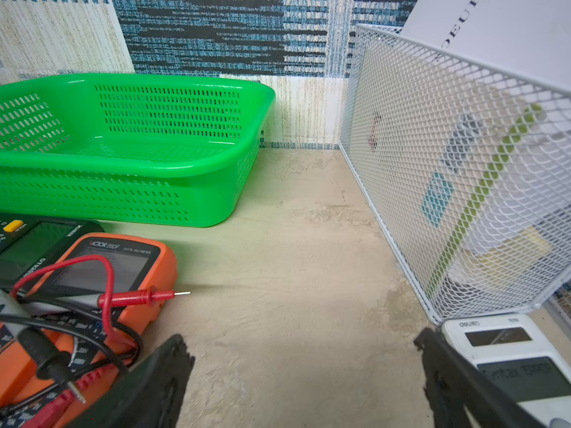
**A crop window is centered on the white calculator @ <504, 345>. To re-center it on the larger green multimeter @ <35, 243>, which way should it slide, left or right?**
left

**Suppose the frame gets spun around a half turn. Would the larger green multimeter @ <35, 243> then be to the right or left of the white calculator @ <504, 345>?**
right

